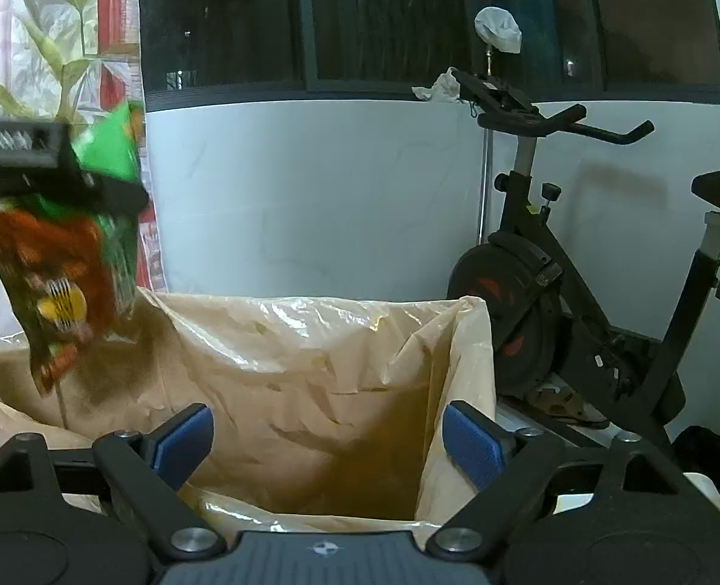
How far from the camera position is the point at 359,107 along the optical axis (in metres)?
1.31

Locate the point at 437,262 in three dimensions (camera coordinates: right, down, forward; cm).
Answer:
(26.9, -10.3, 154.6)

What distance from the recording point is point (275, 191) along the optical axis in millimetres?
1219

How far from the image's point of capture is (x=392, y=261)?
1460mm

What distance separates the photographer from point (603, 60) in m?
1.17

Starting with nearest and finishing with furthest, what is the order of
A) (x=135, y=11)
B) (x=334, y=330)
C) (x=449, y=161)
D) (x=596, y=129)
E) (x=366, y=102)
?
(x=334, y=330) → (x=135, y=11) → (x=596, y=129) → (x=366, y=102) → (x=449, y=161)

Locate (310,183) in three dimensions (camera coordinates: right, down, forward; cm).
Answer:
(-14.1, -31.5, 126.9)

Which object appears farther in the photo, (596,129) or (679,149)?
(596,129)

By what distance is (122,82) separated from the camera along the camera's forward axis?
690 millimetres

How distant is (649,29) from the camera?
3.186 feet

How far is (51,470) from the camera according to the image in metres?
0.06

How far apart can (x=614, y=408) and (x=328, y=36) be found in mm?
1400

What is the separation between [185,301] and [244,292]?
906 millimetres

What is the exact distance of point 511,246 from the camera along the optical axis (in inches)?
47.32

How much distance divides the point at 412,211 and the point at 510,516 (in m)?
1.44

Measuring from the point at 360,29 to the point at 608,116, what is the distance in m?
0.88

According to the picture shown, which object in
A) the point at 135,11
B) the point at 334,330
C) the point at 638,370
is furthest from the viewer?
the point at 638,370

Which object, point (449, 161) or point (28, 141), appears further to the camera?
point (449, 161)

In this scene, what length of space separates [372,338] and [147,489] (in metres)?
0.23

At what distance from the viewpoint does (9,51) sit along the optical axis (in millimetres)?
458

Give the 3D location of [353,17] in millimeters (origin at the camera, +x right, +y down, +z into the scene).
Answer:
(-7, -963, 1373)

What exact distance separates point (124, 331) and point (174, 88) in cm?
107.2

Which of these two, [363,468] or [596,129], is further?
[596,129]
